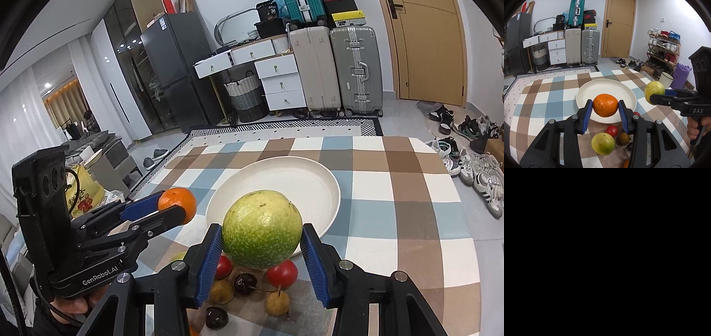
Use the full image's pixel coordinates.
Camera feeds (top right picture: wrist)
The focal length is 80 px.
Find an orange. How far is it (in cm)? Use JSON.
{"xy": [605, 105], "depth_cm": 10.8}
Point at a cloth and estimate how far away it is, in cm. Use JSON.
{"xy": [542, 103], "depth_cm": 26.1}
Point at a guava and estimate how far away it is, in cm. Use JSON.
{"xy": [654, 91], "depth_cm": 14.4}
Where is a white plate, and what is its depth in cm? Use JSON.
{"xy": [594, 88], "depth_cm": 37.9}
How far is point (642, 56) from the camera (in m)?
2.263
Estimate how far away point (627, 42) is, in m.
2.486
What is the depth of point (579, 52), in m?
1.682
